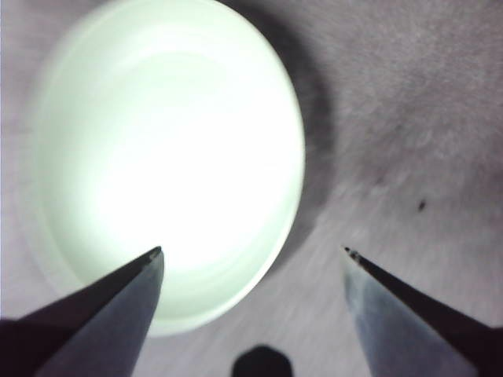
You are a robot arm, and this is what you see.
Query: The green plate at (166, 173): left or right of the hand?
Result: left
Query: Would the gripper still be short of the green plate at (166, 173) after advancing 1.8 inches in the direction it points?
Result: Yes.
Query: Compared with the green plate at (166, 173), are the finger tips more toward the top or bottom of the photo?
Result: Bottom.
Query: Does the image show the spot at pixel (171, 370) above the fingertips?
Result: No.
